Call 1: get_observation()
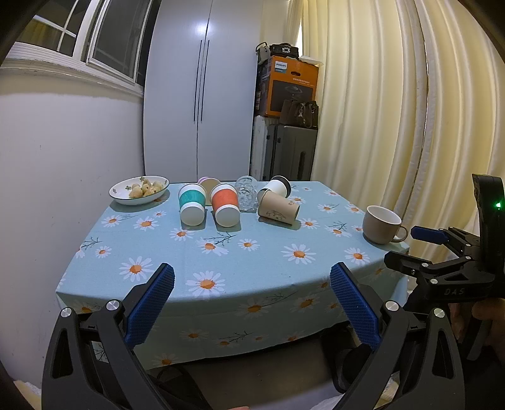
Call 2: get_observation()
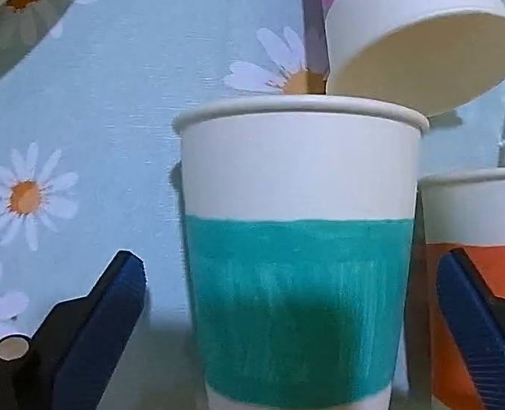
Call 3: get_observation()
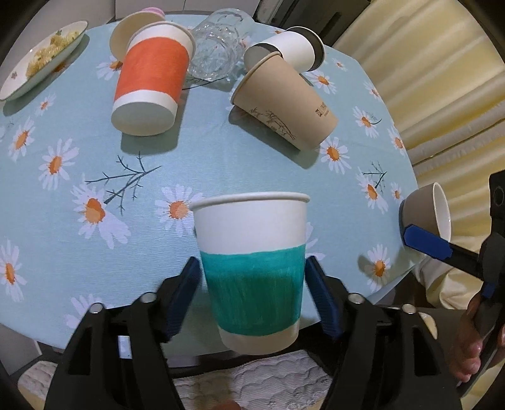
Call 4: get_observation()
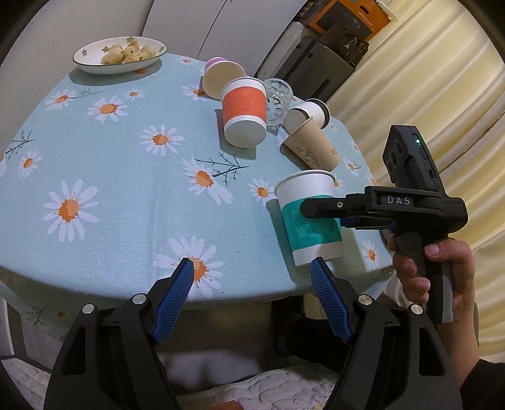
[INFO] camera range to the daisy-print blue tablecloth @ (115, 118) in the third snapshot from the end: 163 millimetres
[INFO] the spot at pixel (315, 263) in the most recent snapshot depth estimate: 110 millimetres
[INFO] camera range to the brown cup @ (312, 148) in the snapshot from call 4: 282 millimetres
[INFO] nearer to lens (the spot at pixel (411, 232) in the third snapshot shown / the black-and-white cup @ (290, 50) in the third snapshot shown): the spot at pixel (411, 232) in the third snapshot shown
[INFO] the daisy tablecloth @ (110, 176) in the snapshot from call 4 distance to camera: 154 millimetres
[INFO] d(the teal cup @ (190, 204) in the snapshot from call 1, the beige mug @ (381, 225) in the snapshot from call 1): 432 millimetres
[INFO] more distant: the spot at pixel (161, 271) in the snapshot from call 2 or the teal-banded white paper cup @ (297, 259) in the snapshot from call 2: the spot at pixel (161, 271) in the snapshot from call 2
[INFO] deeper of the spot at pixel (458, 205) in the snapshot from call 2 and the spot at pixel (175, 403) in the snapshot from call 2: the spot at pixel (175, 403) in the snapshot from call 2
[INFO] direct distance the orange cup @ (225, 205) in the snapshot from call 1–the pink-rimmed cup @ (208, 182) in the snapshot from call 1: 128 millimetres
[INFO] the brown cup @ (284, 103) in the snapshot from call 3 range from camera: 143 millimetres
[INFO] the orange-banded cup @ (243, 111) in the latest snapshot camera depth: 220 millimetres
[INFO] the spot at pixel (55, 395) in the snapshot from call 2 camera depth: 72 millimetres
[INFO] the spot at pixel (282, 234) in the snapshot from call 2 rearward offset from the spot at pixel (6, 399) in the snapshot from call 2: 38 millimetres
